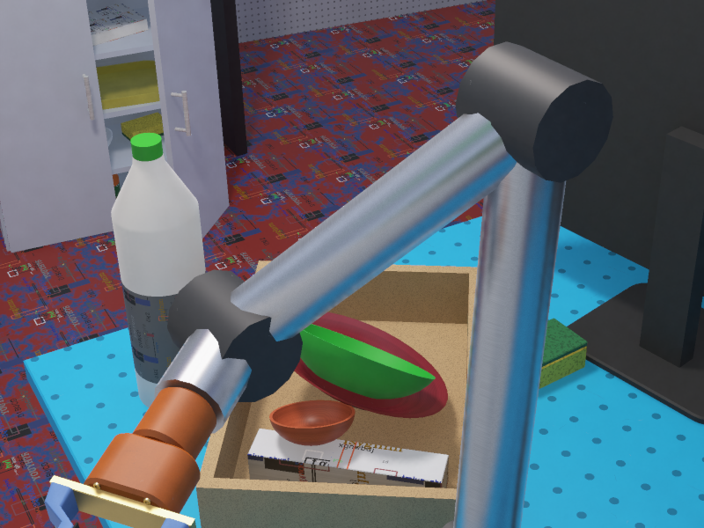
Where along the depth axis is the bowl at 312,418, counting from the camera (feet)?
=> ~4.2 feet
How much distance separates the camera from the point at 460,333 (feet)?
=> ~4.8 feet
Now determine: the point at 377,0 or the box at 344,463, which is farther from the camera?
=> The point at 377,0
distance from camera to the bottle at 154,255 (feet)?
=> ~4.1 feet
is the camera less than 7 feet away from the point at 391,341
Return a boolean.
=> True
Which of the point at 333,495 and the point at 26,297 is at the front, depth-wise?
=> The point at 333,495
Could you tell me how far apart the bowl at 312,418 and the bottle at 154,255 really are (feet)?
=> ~0.8 feet
